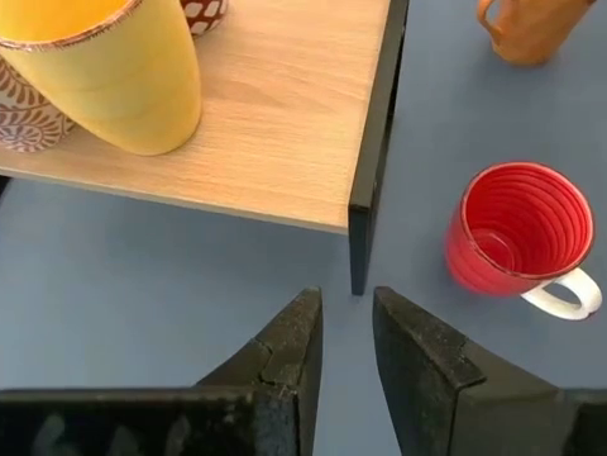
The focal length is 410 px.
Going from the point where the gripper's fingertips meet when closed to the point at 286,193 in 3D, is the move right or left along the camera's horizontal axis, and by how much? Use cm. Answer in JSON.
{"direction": "left", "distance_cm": 2.2}

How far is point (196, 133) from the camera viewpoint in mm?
268

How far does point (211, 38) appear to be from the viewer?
30.0cm

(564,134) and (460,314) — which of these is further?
(564,134)

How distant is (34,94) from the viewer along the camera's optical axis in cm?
23.7

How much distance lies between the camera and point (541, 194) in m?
0.30

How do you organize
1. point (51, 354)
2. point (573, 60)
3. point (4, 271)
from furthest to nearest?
point (573, 60)
point (4, 271)
point (51, 354)

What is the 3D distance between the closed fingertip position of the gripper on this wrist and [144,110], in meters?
0.16

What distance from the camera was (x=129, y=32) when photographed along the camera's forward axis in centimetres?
17.5

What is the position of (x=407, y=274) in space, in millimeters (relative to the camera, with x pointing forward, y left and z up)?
(370, -95, -42)

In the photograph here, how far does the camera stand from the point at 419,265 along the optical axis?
373mm

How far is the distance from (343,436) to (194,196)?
223mm

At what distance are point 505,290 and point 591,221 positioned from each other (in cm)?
7.1

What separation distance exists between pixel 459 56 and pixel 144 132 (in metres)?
0.38

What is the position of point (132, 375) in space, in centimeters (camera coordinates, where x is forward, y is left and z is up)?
(35.8, 15.0, -12.9)

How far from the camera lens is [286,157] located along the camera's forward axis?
10.06 inches

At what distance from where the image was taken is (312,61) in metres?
0.28

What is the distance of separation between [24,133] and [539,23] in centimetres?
44.8

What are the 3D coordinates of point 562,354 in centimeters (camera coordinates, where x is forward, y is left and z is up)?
(33.4, -21.6, -10.5)

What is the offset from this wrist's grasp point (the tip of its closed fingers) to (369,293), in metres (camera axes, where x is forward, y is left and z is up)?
(0.257, -0.048, -0.038)

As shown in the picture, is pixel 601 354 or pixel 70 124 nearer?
pixel 70 124

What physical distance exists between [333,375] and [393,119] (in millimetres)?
266

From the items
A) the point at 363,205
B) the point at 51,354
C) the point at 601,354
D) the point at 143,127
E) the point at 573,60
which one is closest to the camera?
the point at 363,205

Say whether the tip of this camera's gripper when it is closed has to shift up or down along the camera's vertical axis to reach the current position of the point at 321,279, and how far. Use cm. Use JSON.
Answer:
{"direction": "down", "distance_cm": 2.7}

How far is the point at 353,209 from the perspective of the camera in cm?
20.4

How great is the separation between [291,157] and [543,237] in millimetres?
209

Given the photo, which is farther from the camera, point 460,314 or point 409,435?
point 460,314
